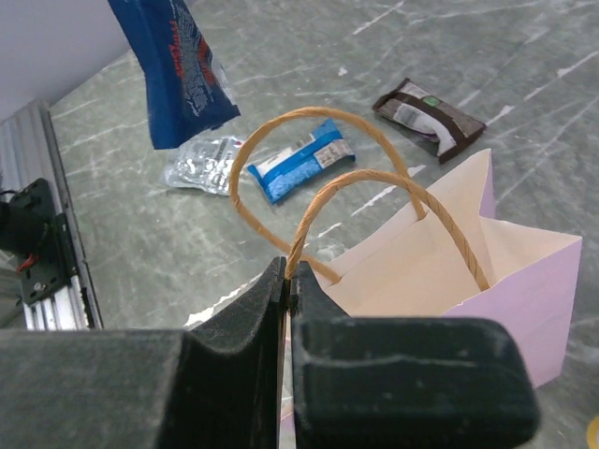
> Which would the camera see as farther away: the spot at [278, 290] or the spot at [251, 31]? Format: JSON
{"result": "spot at [251, 31]"}
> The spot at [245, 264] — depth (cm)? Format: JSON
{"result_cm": 42.9}
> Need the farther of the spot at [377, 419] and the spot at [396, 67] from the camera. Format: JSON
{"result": "spot at [396, 67]"}
